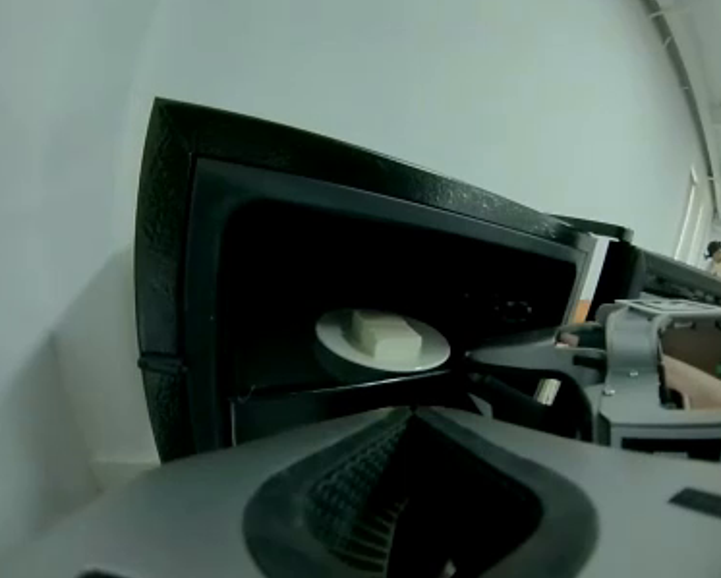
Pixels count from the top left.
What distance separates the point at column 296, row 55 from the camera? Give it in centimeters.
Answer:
46.5 centimetres
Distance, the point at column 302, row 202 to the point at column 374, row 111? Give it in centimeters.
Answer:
55.2 centimetres
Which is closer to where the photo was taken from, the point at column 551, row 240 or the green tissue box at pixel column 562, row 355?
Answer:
I don't see a green tissue box.
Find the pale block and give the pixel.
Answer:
column 401, row 337
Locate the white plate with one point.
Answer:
column 335, row 337
